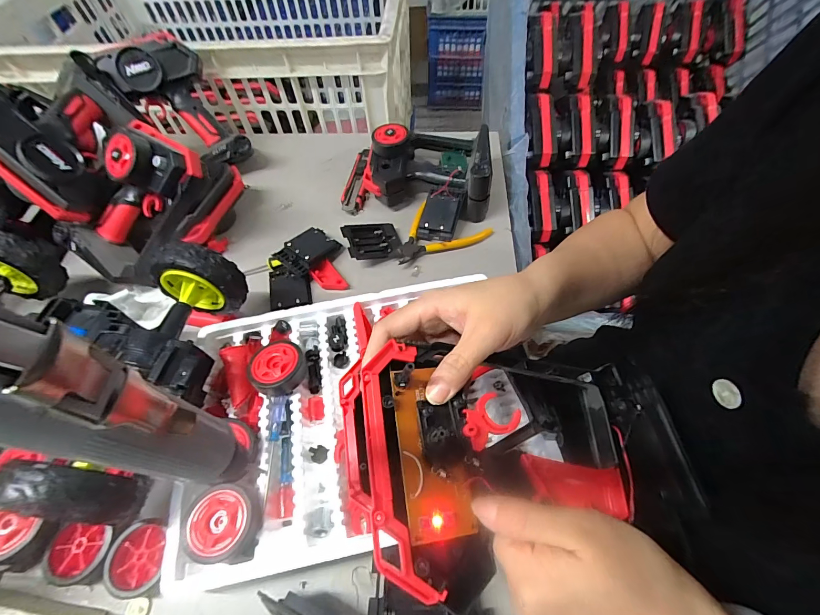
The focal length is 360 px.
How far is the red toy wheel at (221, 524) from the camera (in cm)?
30.6
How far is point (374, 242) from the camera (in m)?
0.494
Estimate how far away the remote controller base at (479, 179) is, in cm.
54.1
